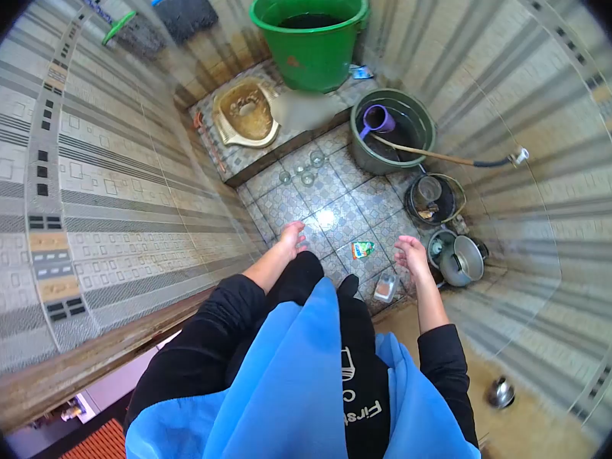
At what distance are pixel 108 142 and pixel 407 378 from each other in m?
0.77

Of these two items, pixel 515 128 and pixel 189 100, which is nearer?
pixel 515 128

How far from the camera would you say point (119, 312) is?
26.4 centimetres

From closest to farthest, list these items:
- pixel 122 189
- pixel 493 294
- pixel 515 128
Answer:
1. pixel 122 189
2. pixel 515 128
3. pixel 493 294

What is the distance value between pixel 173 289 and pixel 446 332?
55.8 centimetres

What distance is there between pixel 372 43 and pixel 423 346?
1325mm

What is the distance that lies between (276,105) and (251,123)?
0.18m

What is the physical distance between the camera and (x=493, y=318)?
0.68 m

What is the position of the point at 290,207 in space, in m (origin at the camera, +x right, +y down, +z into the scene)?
(-0.094, -0.129, 1.403)

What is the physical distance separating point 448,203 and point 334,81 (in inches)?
36.50

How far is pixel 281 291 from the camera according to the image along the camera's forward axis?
634 mm

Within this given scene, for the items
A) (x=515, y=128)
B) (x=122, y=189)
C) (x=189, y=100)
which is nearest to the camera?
(x=122, y=189)

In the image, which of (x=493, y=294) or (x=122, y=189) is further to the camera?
(x=493, y=294)

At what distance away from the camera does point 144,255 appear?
15.87 inches

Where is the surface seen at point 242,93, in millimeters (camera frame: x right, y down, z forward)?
(-398, -856, 1259)

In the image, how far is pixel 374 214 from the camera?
4.454 ft

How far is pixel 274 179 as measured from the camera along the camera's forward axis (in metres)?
1.41

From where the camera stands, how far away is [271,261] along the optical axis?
474mm

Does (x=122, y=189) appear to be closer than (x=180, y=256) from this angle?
Yes

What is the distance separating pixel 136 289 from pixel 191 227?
0.36m

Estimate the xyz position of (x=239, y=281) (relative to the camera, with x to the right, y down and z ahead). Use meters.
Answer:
(-0.122, 0.095, 0.412)

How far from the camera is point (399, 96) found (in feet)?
3.34

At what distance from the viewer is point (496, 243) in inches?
37.09
